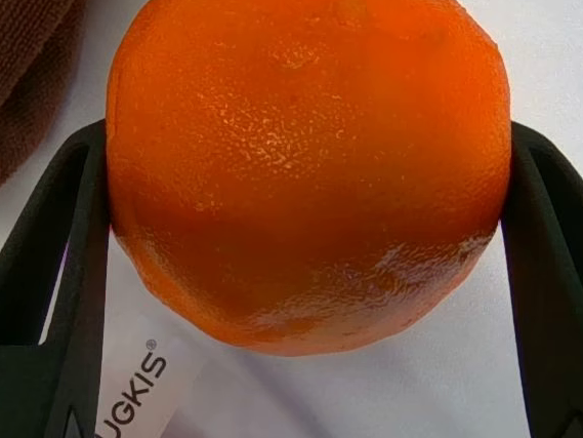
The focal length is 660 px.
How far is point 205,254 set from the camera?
4.06 inches

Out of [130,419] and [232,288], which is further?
[130,419]

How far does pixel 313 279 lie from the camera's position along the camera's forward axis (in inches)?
4.07

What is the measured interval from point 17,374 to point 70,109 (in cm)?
10.7

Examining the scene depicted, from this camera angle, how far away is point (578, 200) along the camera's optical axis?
0.109 m

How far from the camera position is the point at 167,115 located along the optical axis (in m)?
0.099

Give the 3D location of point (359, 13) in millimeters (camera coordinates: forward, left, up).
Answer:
(100, -10, 31)

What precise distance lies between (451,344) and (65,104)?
4.65 inches

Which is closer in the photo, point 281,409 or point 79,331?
point 79,331

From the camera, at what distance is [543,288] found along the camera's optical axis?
0.102m

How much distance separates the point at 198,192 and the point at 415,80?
1.44 inches

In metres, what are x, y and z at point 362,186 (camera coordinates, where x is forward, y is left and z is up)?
(0.097, -0.010, 0.005)

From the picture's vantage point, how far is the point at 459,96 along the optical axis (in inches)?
4.06

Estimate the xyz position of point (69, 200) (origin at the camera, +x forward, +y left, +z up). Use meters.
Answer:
(0.109, 0.038, 0.003)

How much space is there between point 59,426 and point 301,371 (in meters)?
0.099

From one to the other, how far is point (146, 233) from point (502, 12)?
0.368 ft

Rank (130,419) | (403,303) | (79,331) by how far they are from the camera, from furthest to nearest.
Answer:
(130,419)
(403,303)
(79,331)

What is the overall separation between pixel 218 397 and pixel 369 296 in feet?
0.270

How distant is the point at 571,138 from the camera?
6.70 inches

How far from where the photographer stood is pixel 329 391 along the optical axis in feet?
0.575

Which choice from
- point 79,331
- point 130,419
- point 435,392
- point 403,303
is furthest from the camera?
point 435,392

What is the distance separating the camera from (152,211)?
4.11 inches

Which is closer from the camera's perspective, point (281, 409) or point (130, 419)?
point (130, 419)
